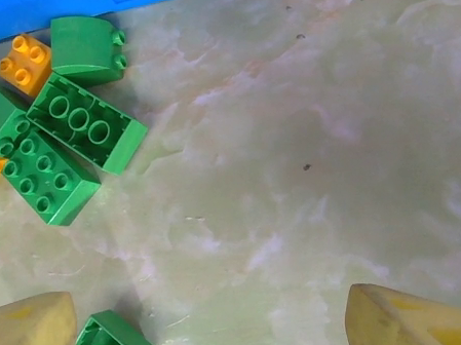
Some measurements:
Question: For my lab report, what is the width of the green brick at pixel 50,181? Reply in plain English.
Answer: 34 millimeters or so.

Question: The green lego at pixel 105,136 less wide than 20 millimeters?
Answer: nope

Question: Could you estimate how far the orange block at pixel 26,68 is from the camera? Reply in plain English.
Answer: It's 242 millimeters away.

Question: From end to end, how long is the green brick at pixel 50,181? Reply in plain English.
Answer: Best guess, 51 millimeters.

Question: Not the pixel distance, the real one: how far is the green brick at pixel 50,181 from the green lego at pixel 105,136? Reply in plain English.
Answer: 39 millimeters

